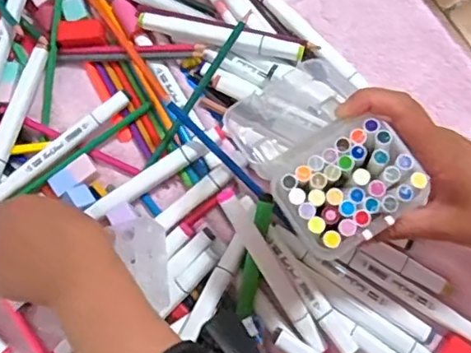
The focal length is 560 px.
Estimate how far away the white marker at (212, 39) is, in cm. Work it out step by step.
Opposite edges: (139, 22), (304, 54)
Actual size across the line of sight: about 15.5 cm
Size in the image = sqrt((304 - 139)^2 + (54 - 22)^2) = 168 px
Depth = focal length * actual size / size in the image = 560 * 15.5 / 168 = 51.7 cm
